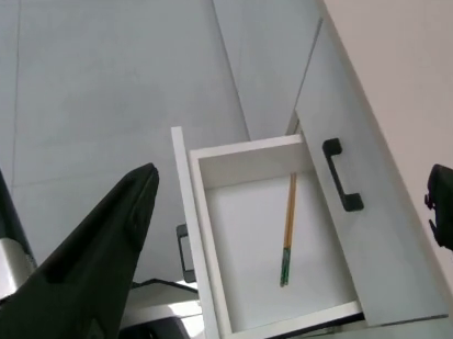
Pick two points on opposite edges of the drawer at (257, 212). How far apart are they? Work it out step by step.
True span ≈ 32.6 cm
Opposite edges: (242, 143), (285, 333)
Span in pixels = √((285 - 242)² + (333 - 143)²) = 195 px
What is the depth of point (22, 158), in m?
1.143
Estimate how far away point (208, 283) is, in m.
0.511
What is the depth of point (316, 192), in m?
0.759
